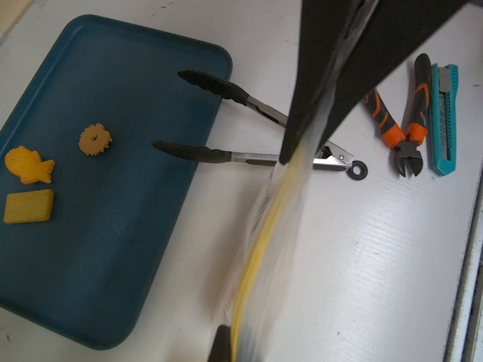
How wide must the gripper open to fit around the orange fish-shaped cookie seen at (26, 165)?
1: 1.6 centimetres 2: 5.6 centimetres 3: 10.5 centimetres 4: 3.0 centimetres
2
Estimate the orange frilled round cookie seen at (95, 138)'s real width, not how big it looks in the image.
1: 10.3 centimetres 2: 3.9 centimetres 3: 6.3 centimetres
2
